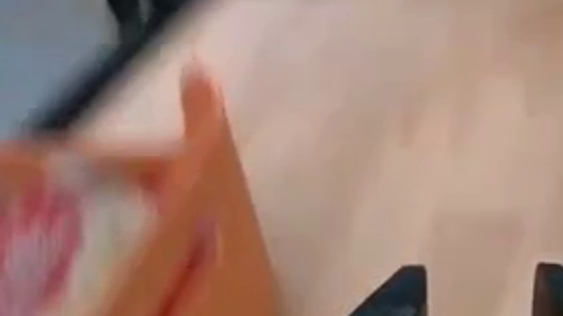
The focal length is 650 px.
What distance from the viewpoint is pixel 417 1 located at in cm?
51.3

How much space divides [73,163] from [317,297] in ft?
0.43

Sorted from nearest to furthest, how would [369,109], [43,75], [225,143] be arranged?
[225,143] < [369,109] < [43,75]

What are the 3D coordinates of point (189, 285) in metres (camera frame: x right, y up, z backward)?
(-0.032, -0.046, -0.242)

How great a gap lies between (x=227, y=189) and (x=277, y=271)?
0.338 feet

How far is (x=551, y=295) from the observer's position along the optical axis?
8.6cm

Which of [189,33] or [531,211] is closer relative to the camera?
[531,211]

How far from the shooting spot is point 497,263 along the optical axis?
300 millimetres

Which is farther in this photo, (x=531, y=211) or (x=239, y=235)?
(x=531, y=211)

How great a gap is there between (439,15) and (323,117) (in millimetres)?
131

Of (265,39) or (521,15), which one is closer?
(521,15)

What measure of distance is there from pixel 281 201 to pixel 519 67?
0.18m

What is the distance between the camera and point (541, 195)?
1.051 ft

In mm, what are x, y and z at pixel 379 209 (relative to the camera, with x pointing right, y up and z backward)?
(54, -28, -354)

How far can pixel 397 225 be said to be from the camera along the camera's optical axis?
341 millimetres

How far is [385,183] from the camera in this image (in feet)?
1.21

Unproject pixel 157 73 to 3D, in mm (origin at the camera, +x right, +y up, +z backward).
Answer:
(-95, 67, -555)

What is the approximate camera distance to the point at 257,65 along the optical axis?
51.3cm

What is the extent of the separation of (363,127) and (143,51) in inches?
9.80

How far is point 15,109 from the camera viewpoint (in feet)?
8.04

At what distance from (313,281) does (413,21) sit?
245mm

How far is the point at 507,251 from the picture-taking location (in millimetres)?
302

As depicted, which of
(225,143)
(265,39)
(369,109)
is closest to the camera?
(225,143)
